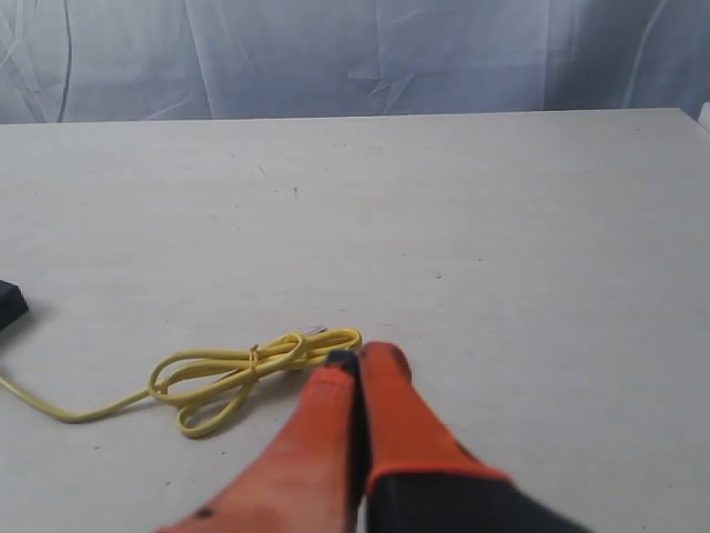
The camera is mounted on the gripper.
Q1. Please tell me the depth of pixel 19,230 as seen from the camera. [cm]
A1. It's roughly 49 centimetres from the lens.

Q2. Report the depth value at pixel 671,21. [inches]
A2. Its depth is about 27 inches.

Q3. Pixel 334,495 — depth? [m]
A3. About 0.07 metres.

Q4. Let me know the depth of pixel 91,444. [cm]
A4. I'd say 31 centimetres.

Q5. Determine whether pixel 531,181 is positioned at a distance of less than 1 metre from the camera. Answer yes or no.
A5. yes

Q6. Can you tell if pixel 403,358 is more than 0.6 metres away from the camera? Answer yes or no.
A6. no

